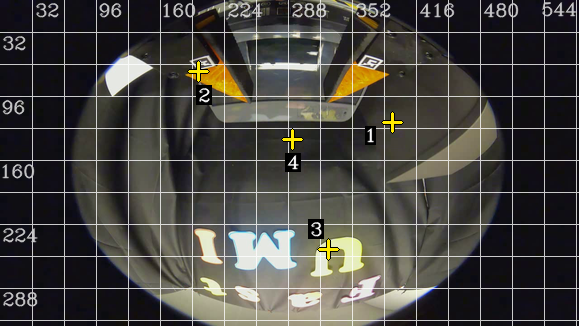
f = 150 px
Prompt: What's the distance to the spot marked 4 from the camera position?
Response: 888 millimeters

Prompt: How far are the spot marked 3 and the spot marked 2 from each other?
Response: 928 millimeters

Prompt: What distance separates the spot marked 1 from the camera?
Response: 225 millimeters

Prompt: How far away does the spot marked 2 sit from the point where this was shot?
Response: 76 millimeters

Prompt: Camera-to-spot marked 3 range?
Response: 645 millimeters

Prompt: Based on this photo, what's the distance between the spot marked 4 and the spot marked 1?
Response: 683 millimeters

